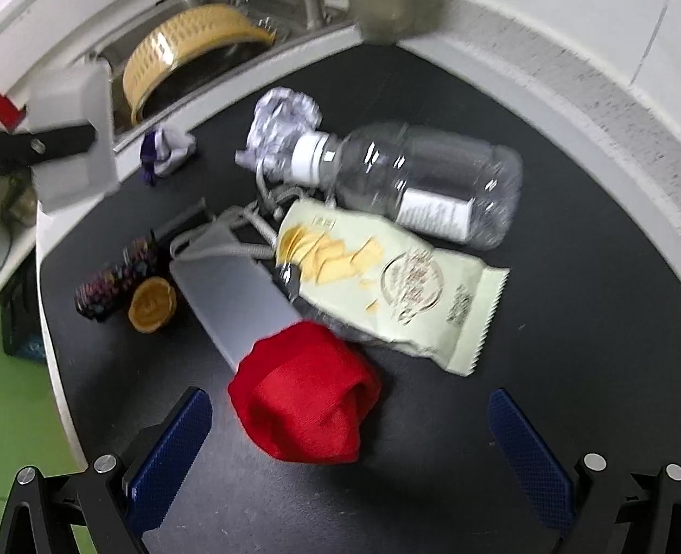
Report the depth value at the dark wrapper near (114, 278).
19.5 cm.
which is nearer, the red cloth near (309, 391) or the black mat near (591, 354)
The red cloth.
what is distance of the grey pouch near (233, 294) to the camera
19.5 cm.
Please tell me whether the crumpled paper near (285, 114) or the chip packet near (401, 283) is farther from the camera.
The crumpled paper.
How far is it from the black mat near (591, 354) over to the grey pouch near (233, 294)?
22.4 cm.
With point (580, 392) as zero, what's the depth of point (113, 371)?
4.0 cm.
